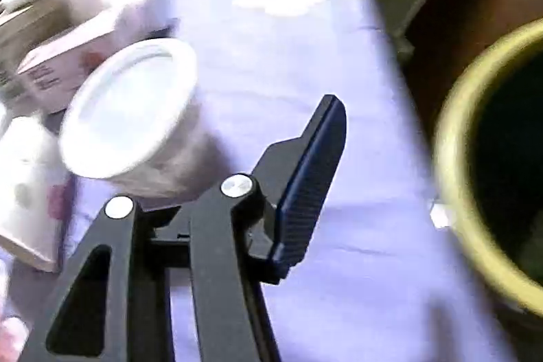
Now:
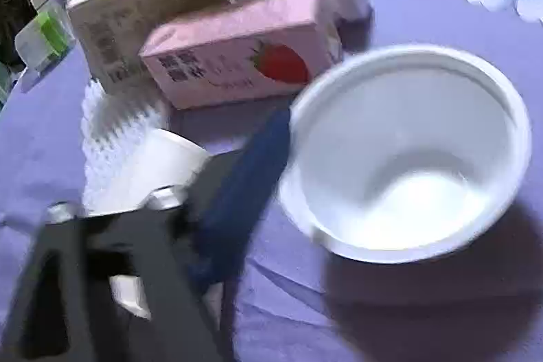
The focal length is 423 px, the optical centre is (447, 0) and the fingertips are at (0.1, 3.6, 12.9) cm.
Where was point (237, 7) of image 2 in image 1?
[73, 28]
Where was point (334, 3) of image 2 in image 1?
[136, 16]
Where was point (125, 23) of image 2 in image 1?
[8, 51]
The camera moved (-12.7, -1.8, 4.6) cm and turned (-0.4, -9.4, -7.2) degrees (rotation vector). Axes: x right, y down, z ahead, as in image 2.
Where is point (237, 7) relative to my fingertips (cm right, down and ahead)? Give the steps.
Match in image 1: (73, 28)
Lens distortion: too large to triangulate
Estimated depth ≈ 23.3 cm
Right of the camera ≈ -12.7 cm
Down from the camera ≈ 0.4 cm
Offset = (right, down, depth) - fingertips = (-12.7, 0.4, 23.3) - (0.1, 3.6, 12.9) = (-12.8, -3.2, 10.4) cm
Between the fingers? no
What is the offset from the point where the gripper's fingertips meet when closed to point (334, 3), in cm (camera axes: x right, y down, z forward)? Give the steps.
Match in image 1: (136, 16)
Lens distortion: too large to triangulate
Estimated depth ≈ 26.8 cm
Right of the camera = (x - centre x) · depth / focal length = (334 - 447) · 26.8 / 423 = -7.2 cm
Down from the camera = (y - centre y) · depth / focal length = (3 - 0) · 26.8 / 423 = 0.2 cm
Offset = (right, down, depth) - fingertips = (-7.2, 0.2, 26.8) - (0.1, 3.6, 12.9) = (-7.3, -3.4, 13.9) cm
Between the fingers? no
